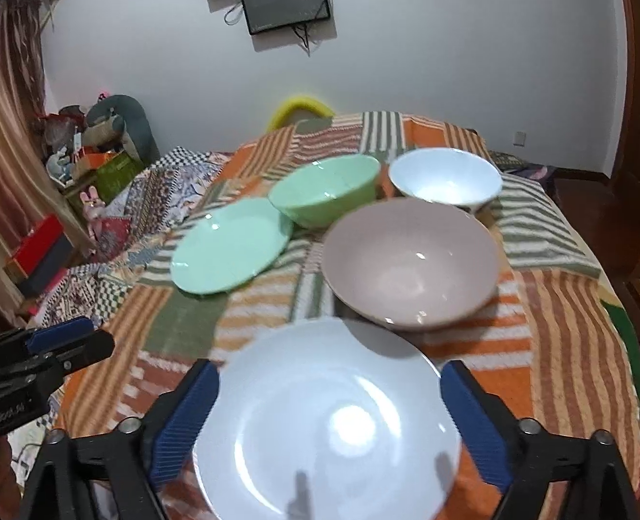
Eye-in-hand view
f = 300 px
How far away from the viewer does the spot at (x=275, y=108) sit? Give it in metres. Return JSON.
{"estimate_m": 1.449}
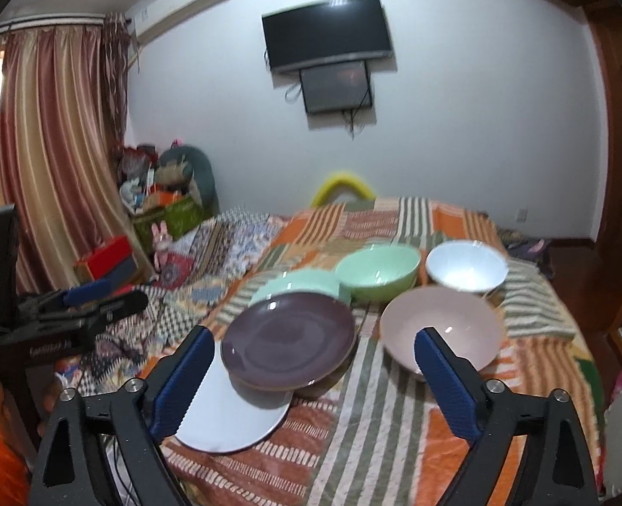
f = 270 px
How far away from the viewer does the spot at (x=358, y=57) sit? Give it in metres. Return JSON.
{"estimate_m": 1.194}
